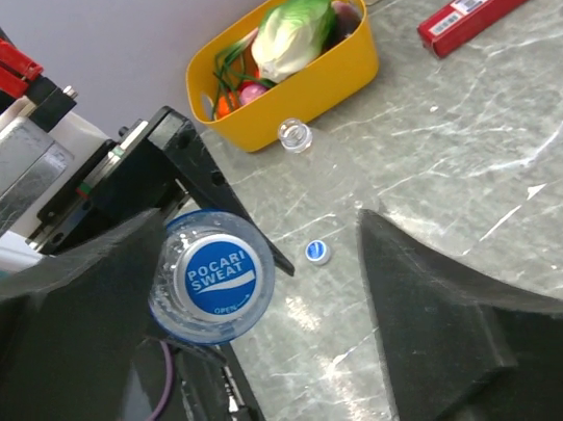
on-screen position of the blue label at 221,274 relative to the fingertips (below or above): below
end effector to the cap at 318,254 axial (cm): 18.3
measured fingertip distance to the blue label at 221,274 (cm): 2.4
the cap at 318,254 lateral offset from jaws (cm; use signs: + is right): 6.4
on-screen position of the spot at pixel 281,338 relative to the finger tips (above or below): below
